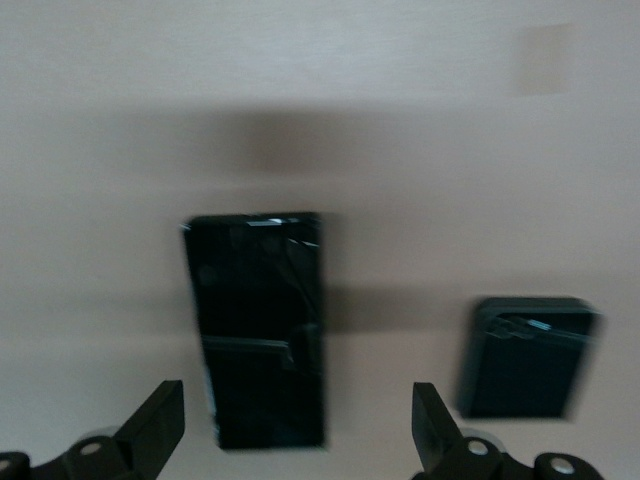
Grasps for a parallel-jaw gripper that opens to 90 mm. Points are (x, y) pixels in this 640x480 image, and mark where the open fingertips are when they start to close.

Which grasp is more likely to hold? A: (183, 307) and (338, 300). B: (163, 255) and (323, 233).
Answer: A

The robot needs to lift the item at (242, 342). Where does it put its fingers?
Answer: [[187, 344], [339, 338]]

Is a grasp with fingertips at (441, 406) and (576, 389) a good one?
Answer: Yes

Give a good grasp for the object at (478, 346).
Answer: [[452, 334], [600, 294]]

